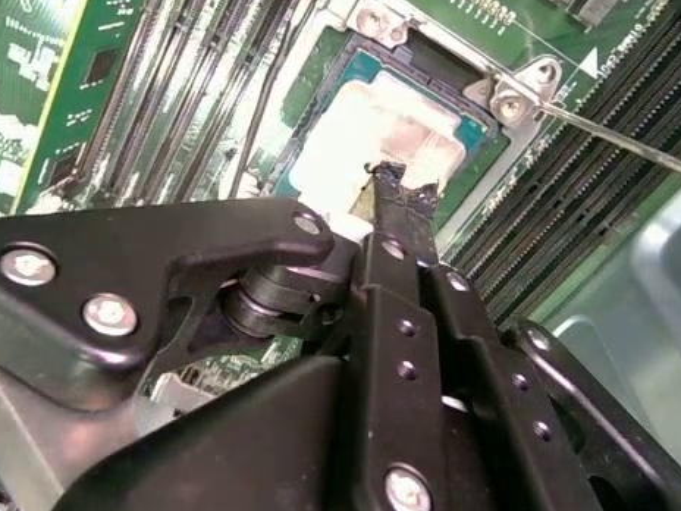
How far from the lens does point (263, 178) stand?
18.4 cm

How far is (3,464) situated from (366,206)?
0.111m

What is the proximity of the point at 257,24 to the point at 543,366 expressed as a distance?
11.4 cm

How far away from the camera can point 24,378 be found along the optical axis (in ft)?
0.222

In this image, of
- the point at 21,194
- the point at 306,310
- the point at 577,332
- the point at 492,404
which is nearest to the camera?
the point at 492,404

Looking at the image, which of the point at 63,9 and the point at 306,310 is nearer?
the point at 306,310

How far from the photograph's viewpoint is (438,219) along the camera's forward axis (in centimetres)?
19.2

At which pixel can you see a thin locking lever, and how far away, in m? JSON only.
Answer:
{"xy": [637, 146], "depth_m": 0.127}

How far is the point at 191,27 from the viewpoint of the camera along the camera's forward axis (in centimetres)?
15.8

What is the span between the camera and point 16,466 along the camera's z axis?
6.6 cm

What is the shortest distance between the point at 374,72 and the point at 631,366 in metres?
0.117

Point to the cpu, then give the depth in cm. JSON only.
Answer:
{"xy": [376, 129], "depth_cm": 16.8}

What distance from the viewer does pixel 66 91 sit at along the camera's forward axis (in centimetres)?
14.3

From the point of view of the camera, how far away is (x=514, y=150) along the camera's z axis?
17.9 centimetres

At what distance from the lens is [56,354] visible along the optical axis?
6.5 cm

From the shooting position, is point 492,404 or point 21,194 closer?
point 492,404

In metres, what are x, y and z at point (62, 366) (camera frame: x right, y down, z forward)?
(-0.031, 0.012, 0.065)

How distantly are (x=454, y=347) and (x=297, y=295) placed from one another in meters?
0.030

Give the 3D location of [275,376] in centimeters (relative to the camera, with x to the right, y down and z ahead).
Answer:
(-0.9, 1.7, 8.1)
